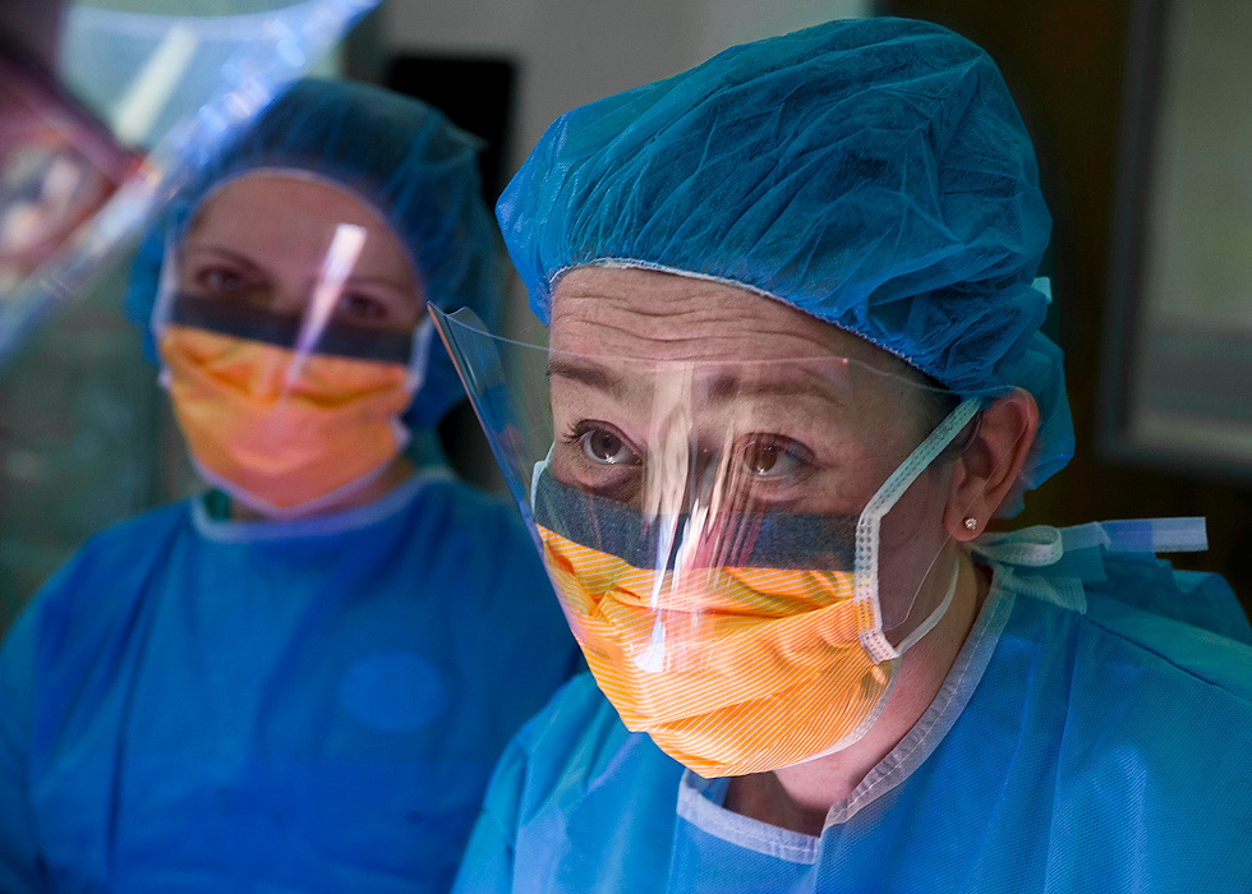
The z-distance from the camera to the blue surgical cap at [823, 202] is 49.7 centimetres.
